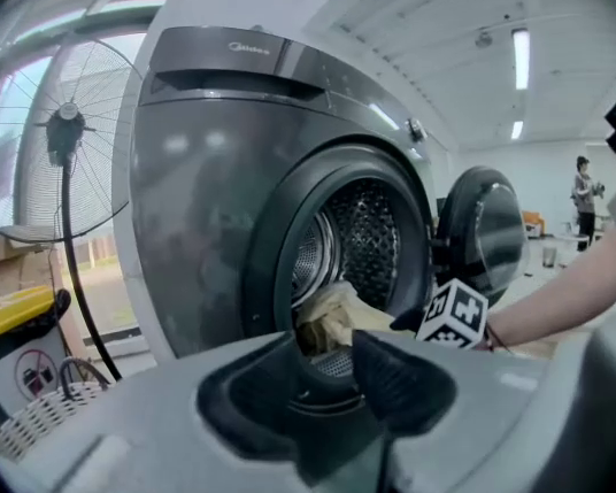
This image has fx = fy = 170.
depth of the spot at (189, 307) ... 0.123 meters
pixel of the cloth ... (333, 312)
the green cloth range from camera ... green cloth not found
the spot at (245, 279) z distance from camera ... 0.148 meters
